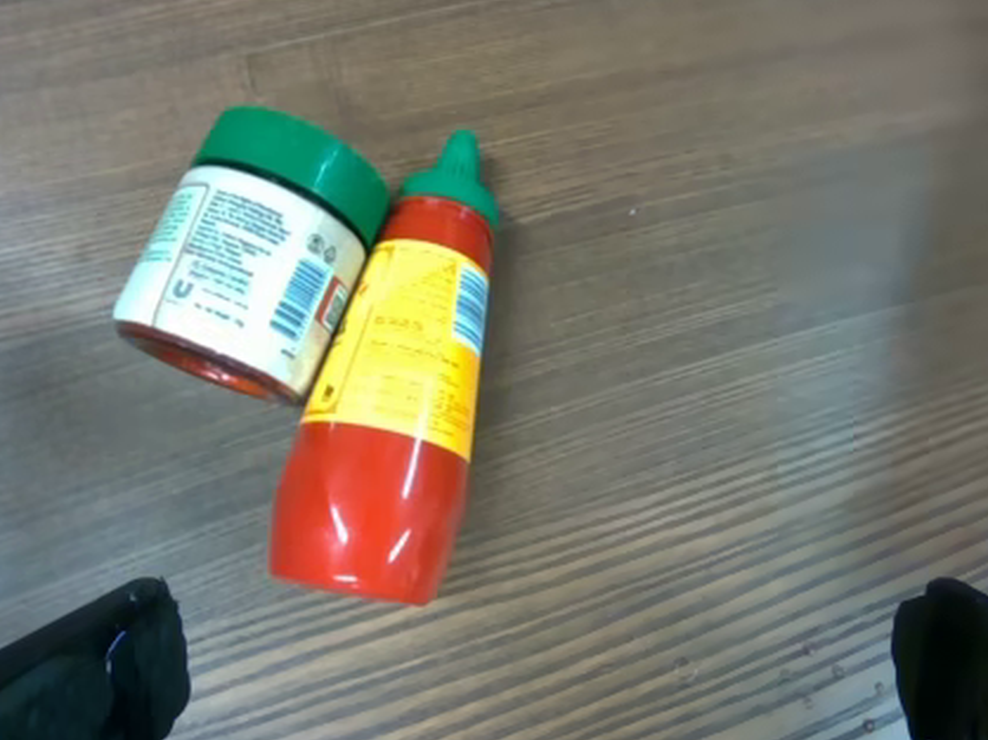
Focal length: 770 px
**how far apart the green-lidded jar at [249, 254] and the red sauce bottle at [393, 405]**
6.4cm.

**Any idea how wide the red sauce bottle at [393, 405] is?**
5.1cm.

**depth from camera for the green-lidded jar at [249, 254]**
23.6cm.

